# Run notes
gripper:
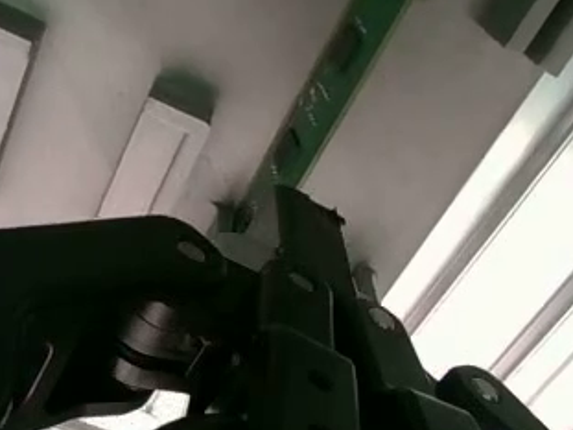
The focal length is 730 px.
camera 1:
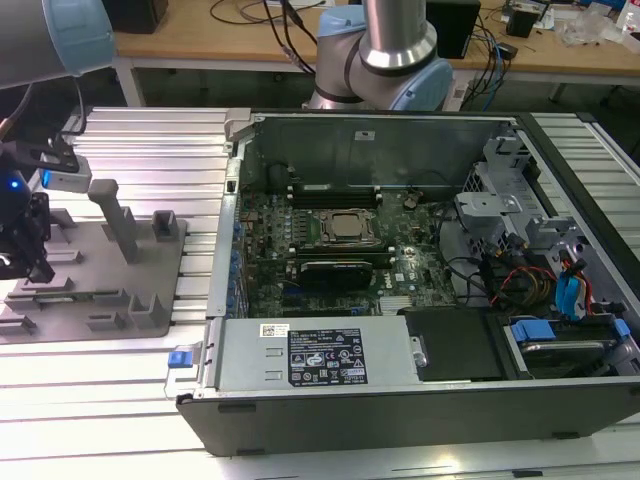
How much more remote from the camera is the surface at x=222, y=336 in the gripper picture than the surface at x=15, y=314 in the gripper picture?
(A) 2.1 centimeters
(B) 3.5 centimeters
(B) 3.5 centimeters
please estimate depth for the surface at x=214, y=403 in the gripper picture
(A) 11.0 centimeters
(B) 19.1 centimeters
(A) 11.0 centimeters
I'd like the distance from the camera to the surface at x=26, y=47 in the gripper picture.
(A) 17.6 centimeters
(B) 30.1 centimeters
(A) 17.6 centimeters
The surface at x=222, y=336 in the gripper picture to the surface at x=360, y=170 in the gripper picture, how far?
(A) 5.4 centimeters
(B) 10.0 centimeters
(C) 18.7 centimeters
(B) 10.0 centimeters
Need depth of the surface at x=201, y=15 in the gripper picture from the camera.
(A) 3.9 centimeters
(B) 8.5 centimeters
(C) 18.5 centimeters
(C) 18.5 centimeters
